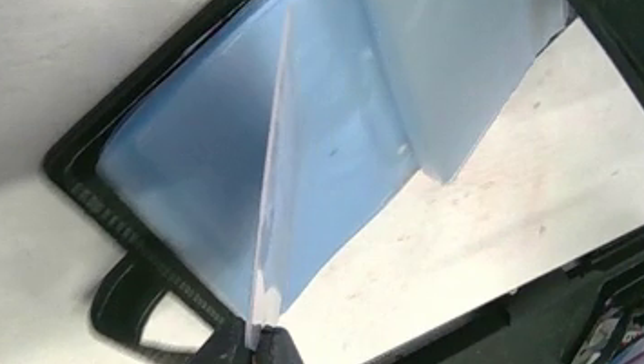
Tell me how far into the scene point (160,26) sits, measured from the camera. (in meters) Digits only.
0.163
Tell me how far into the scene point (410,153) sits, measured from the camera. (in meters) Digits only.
0.245
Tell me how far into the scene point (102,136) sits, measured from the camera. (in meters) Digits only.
0.166
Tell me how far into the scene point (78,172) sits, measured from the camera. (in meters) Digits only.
0.168
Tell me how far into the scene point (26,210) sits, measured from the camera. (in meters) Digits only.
0.165
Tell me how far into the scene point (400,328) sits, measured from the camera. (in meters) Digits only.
0.324
